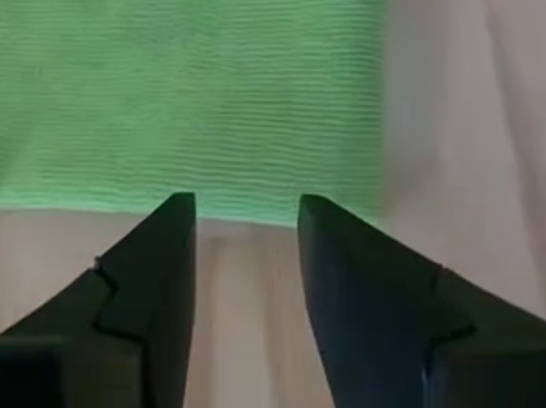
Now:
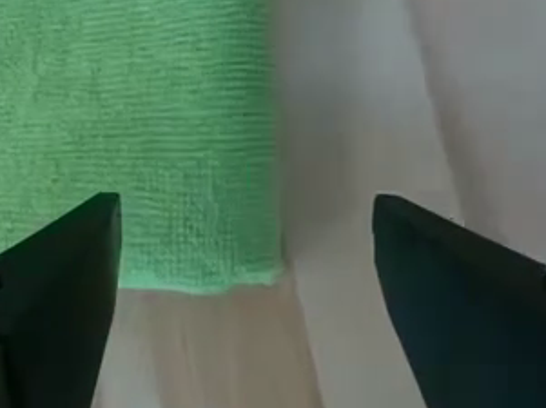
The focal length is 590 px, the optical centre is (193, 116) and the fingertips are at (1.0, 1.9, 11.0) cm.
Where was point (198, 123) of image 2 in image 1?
[327, 96]
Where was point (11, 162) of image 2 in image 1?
[166, 118]
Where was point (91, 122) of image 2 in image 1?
[235, 91]
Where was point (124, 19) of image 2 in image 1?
[267, 12]
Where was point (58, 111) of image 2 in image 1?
[207, 81]
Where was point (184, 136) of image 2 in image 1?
[315, 106]
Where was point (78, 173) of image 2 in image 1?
[225, 129]
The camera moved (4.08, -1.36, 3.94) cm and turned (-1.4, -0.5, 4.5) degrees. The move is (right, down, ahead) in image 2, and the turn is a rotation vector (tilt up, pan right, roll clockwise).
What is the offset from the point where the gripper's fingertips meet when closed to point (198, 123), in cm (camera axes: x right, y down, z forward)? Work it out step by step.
In image 1: (327, 96)
Lens distortion: small
Without the rotation = (327, 96) rotated by (1.4, 0.5, -4.5) degrees = (330, 71)
Shift in x = 330 - 198 = 132 px
Pixels from centre = 330 - 193 = 137 px
Depth = (focal length × move right - pixels from centre × move ahead) / shift = (590 × 4.08 - 137 × 3.94) / 132 = (2407.2 - 539.78) / 132 = 1867.42 / 132 = 14.1 cm
Right of the camera = (x - centre x) × depth / focal length = (198 - 193) × 14.1 / 590 = 0.1 cm
Down from the camera = (y - centre y) × depth / focal length = (123 - 116) × 14.1 / 590 = 0.2 cm
From the fingertips = (right, down, depth) - fingertips = (0.1, 0.2, 14.1) - (1.0, 1.9, 11.0) = (-0.9, -1.7, 3.1) cm
Would closing now pinch that exact spot? no
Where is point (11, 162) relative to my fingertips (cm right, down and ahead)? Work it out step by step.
In image 1: (166, 118)
Lens distortion: small
Without the rotation = (166, 118) rotated by (1.4, 0.5, -4.5) degrees = (171, 106)
Shift in x = 171 - 11 = 160 px
Pixels from centre = 171 - 193 = -22 px
Depth = (focal length × move right - pixels from centre × move ahead) / shift = (590 × 4.08 - (-22) × 3.94) / 160 = (2407.2 - (-86.68)) / 160 = 2493.88 / 160 = 15.6 cm
Right of the camera = (x - centre x) × depth / focal length = (11 - 193) × 15.6 / 590 = -4.8 cm
Down from the camera = (y - centre y) × depth / focal length = (162 - 116) × 15.6 / 590 = 1.2 cm
From the fingertips = (right, down, depth) - fingertips = (-4.8, 1.2, 15.6) - (1.0, 1.9, 11.0) = (-5.8, -0.7, 4.6) cm
Would closing now pinch that exact spot? no
